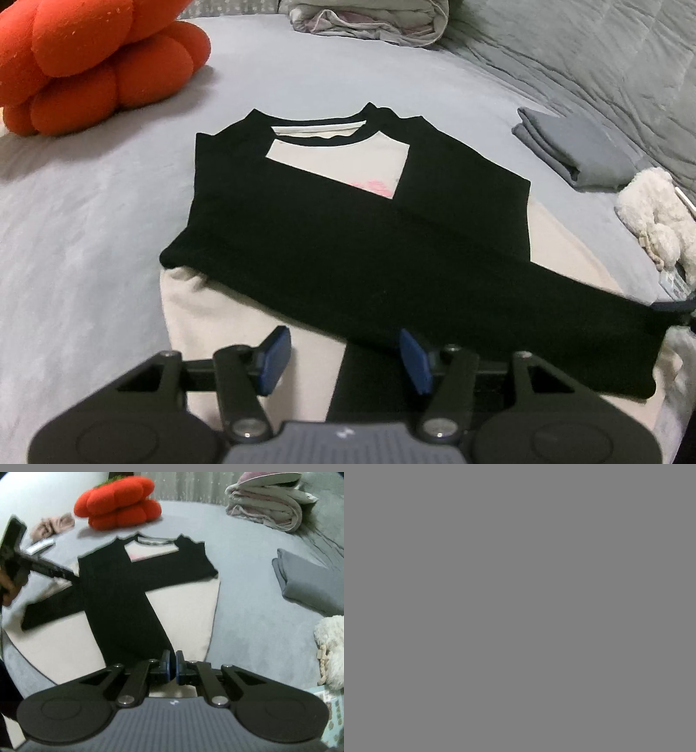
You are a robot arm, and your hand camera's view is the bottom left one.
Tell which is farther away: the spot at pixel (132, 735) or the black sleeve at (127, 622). The black sleeve at (127, 622) is the more distant one.
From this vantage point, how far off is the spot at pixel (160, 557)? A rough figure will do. About 359 millimeters.
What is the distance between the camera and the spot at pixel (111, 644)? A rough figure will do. Roughly 192 millimeters.
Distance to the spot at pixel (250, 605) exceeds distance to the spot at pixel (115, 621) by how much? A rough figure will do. 36 millimeters more distance.
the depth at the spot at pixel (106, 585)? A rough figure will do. The depth is 275 millimeters.
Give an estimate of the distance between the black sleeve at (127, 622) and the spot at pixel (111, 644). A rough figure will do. About 38 millimeters apart.
